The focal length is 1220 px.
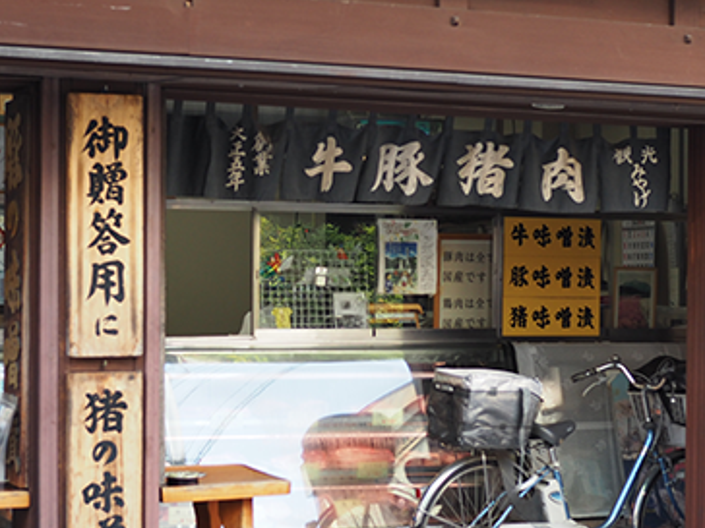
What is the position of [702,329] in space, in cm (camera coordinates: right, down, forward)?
(217, 41, 766)

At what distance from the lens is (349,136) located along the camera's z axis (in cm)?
771

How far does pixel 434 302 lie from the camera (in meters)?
9.48

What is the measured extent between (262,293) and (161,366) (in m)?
2.87

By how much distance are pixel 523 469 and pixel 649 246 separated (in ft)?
8.47

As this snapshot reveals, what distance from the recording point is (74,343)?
596cm

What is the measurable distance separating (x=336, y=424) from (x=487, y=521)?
4.38 feet

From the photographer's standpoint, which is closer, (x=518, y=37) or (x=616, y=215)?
(x=518, y=37)

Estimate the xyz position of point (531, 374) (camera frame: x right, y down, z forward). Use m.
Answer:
(1.37, 0.85, 9.35)

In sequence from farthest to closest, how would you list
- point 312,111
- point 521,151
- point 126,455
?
point 312,111 > point 521,151 > point 126,455

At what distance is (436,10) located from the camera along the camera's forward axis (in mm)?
6067

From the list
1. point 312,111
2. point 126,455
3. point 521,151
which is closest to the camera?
point 126,455

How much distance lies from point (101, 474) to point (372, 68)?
7.93 ft

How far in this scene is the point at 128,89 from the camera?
242 inches

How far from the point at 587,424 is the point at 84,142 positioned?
506 centimetres

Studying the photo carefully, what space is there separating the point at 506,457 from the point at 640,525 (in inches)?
44.6

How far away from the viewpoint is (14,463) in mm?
6295

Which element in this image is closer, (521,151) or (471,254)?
(521,151)

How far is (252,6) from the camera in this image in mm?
5745

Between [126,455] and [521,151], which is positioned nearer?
[126,455]

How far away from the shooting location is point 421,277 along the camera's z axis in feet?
30.9

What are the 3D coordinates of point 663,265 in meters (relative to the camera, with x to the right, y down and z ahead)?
(2.56, 0.02, 10.20)

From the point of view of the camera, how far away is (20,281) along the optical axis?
624 cm
